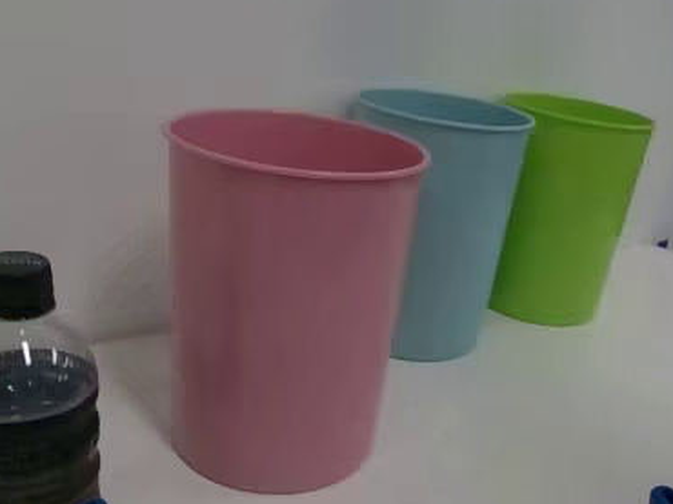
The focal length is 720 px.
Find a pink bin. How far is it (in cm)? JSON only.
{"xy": [284, 302], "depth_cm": 42.0}
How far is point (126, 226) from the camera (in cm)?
59.7
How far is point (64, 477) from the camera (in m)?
0.345
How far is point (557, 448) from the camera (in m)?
0.572
